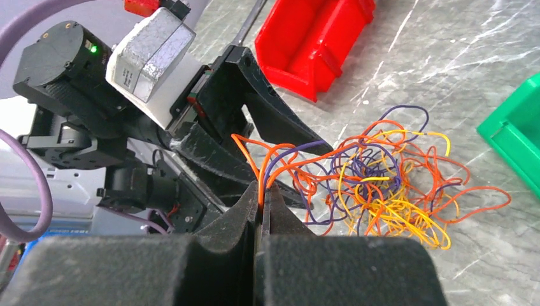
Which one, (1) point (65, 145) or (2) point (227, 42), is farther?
(2) point (227, 42)

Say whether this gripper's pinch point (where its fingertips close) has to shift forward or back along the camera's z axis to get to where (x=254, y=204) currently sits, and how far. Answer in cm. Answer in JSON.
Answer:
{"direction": "back", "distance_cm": 4.4}

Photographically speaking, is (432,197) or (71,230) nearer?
(432,197)

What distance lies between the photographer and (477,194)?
11.02 inches

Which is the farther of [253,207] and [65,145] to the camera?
[65,145]

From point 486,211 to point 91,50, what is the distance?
0.37m

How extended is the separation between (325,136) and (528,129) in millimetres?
218

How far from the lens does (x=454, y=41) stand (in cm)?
33.0

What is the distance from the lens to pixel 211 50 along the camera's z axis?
621mm

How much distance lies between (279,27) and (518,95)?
0.32 m

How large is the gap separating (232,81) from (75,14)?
1.813 ft

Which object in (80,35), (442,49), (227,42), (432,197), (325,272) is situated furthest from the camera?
(227,42)

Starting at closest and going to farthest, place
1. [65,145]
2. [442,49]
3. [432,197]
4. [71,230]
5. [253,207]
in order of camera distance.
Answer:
1. [253,207]
2. [65,145]
3. [432,197]
4. [442,49]
5. [71,230]

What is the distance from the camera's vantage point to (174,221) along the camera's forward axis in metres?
0.53

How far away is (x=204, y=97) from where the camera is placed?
0.650 ft

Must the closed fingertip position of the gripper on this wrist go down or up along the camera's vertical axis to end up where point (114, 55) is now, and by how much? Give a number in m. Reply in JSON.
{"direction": "up", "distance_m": 0.069}

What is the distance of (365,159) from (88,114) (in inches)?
11.52

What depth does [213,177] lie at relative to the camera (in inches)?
8.60

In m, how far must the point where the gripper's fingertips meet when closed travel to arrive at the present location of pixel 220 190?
0.09

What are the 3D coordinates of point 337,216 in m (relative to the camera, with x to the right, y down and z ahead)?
(0.080, 0.084, 0.357)

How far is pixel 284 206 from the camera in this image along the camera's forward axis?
103 mm

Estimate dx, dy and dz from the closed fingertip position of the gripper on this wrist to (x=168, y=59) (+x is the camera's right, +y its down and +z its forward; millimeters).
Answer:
(-52, -69, 1)

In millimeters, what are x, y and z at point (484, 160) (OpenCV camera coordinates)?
(217, 9, 284)

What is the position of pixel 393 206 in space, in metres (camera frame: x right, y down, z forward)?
(0.133, 0.061, 0.307)

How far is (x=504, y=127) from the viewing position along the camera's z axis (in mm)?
246

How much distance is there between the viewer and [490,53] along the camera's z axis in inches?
12.01

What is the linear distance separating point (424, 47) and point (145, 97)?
1.117 feet
